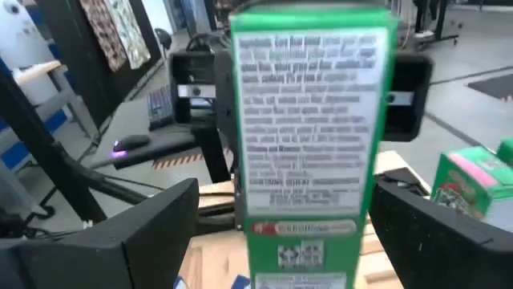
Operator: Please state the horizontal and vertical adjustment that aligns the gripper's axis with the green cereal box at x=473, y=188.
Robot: right 19.5 centimetres and down 6.9 centimetres
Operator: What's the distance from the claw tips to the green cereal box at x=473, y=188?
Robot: 24.0 centimetres
